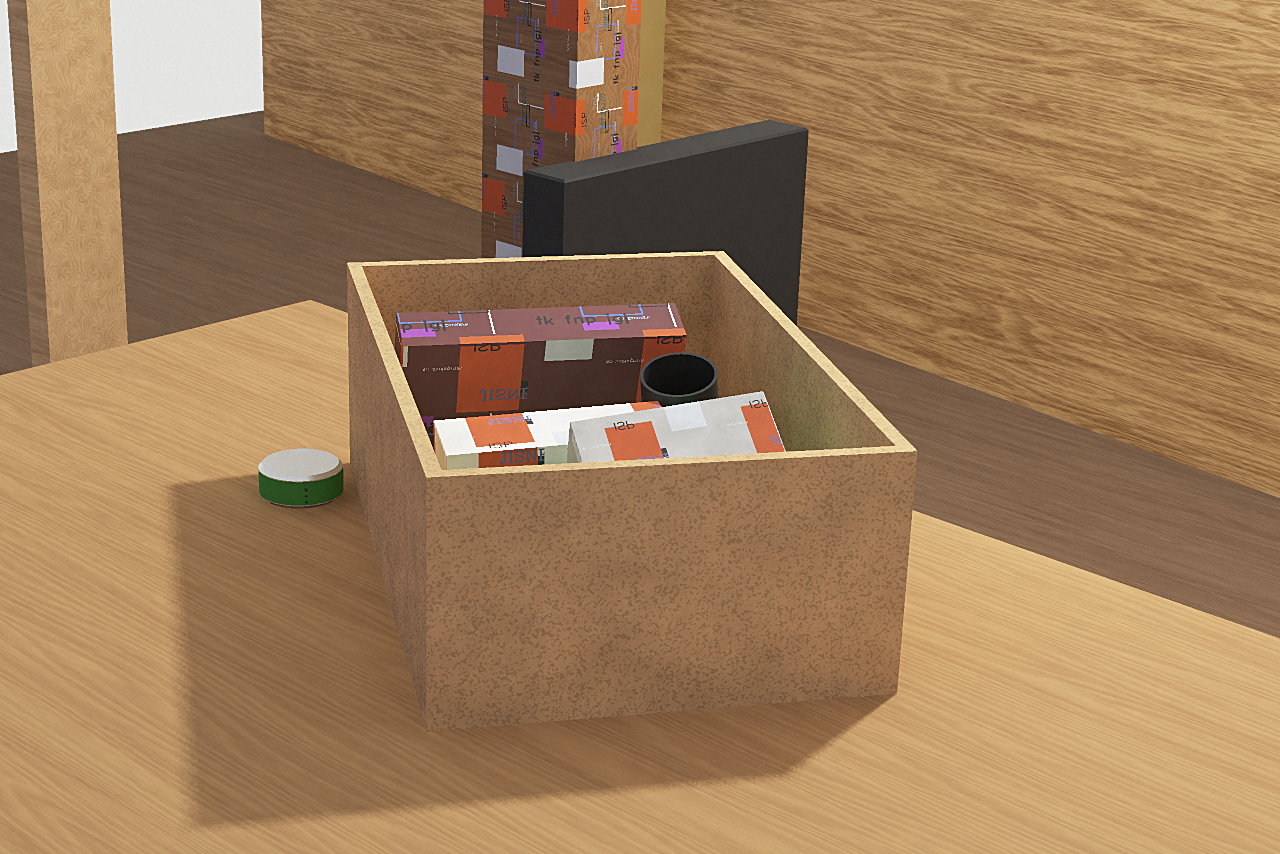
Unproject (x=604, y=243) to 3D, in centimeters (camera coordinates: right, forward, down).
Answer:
(-5.5, 328.3, -28.2)

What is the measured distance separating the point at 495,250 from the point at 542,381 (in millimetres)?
1406

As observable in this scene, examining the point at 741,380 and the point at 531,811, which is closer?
the point at 531,811

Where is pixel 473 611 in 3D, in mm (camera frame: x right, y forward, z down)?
(-132, 1689, 146)

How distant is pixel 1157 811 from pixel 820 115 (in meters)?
3.586

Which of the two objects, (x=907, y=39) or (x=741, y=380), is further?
(x=907, y=39)

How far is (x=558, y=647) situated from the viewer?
1.717 meters

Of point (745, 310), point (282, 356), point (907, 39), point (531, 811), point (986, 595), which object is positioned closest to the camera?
point (531, 811)

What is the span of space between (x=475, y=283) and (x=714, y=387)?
0.364 m

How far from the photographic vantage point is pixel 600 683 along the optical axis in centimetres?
173.8

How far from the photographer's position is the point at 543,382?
6.858 feet

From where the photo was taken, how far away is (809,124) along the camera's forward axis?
200.92 inches

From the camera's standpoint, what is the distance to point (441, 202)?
20.641 feet

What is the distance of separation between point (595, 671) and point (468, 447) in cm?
24.7

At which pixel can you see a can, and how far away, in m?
(300, 478), 2.128 m

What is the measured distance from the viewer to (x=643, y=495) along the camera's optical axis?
1.688 meters

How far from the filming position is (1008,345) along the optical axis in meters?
4.765

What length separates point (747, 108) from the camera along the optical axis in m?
5.257
